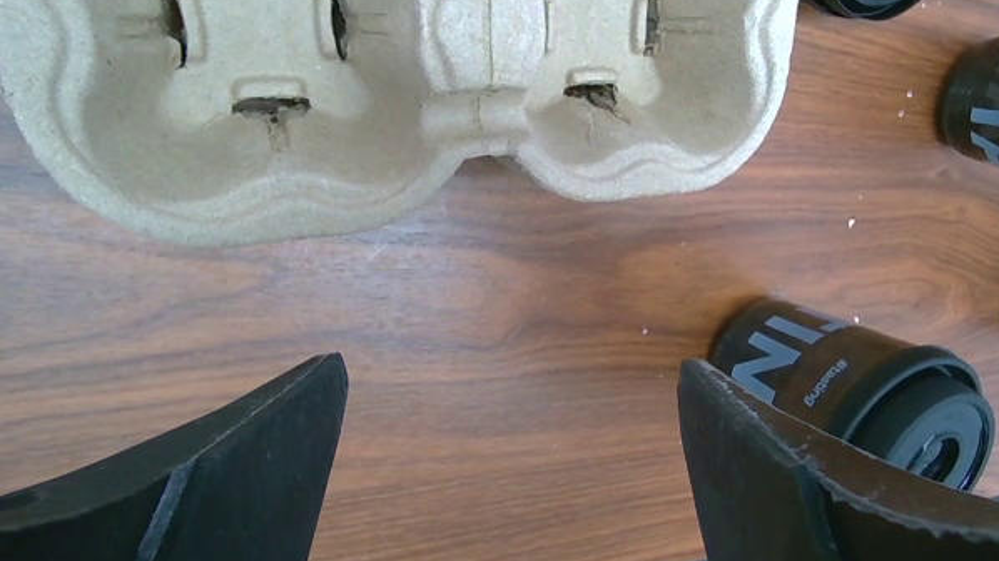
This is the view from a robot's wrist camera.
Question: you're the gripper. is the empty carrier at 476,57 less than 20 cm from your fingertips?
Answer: Yep

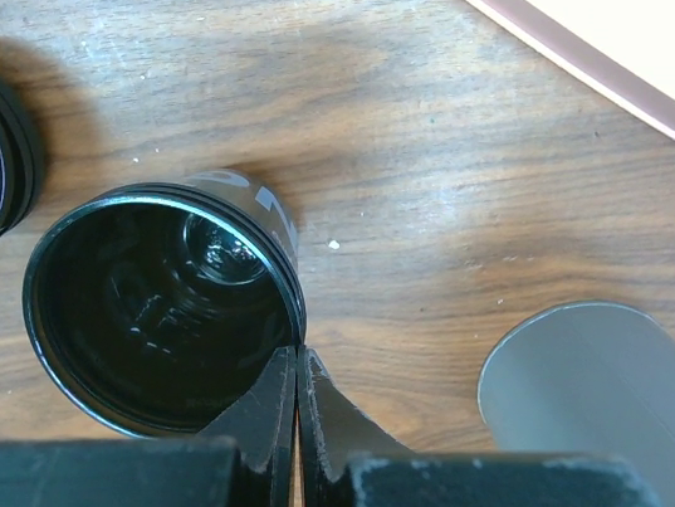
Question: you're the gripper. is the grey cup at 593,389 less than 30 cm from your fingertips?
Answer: Yep

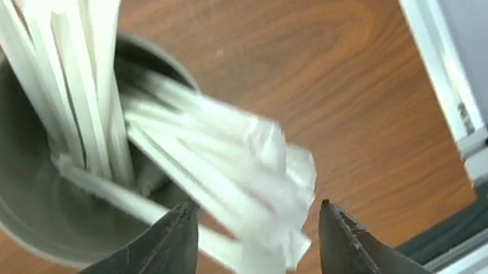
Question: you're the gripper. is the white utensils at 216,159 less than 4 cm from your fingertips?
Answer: Nope

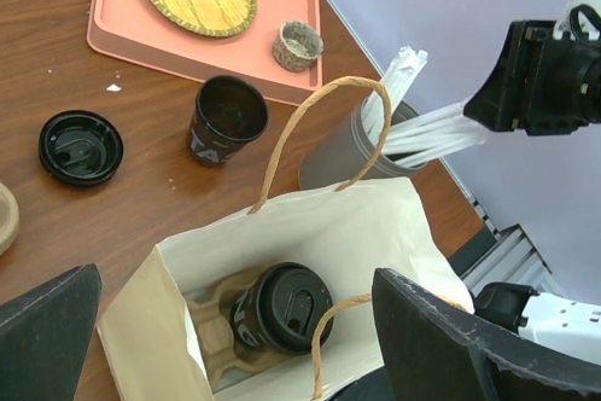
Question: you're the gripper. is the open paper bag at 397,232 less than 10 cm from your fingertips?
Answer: Nope

